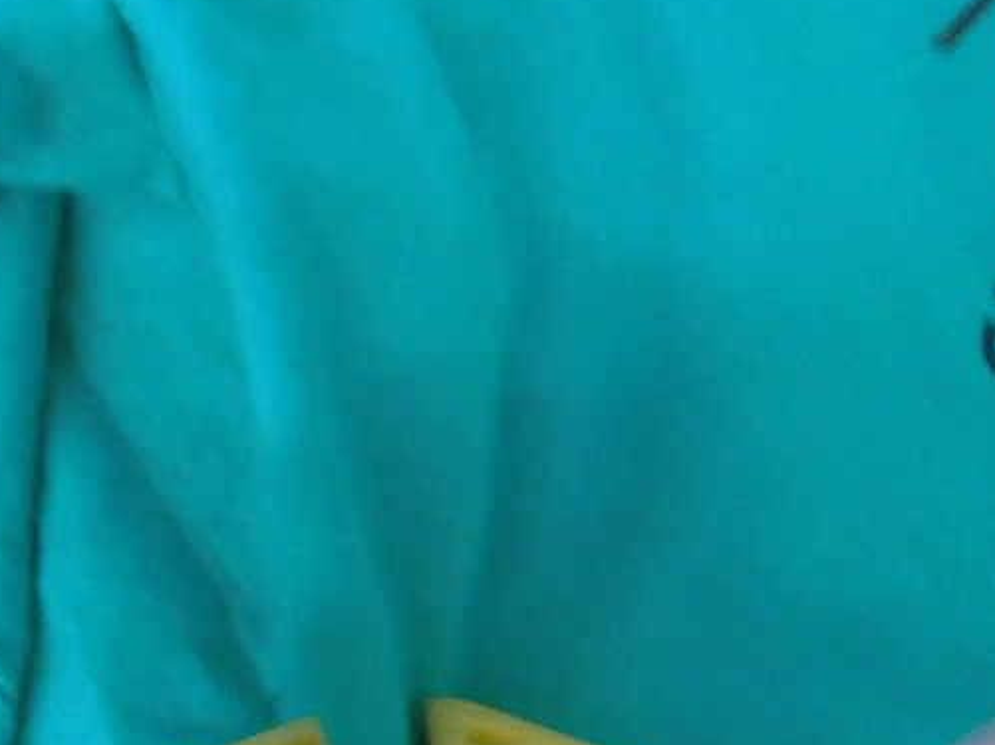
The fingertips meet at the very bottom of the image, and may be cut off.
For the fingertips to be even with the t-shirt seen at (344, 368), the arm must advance 2.6 cm.
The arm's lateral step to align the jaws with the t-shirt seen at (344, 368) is 0.6 cm to the left.
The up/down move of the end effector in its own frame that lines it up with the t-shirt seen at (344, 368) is 3.8 cm up.
